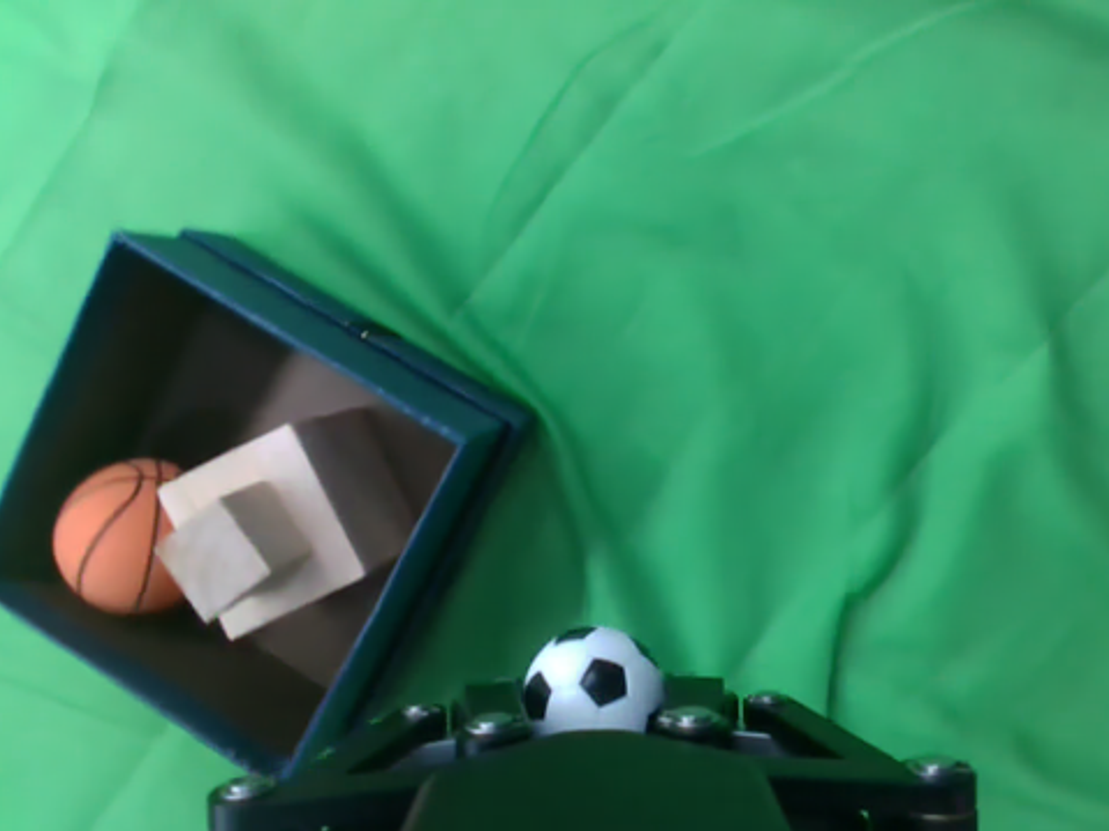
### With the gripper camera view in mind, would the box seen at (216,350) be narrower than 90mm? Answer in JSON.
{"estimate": false}

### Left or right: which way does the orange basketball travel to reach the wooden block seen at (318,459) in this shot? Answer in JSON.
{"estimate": "right"}

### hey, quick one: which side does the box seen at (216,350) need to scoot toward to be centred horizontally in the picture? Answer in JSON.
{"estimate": "right"}

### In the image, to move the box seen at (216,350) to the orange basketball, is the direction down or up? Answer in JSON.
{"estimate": "down"}

